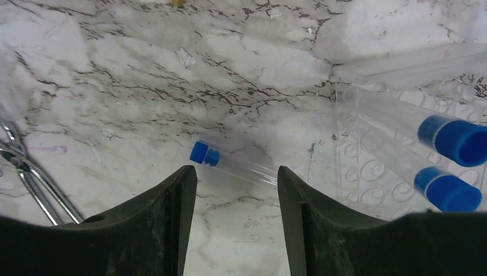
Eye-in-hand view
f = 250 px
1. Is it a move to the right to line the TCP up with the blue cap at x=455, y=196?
yes
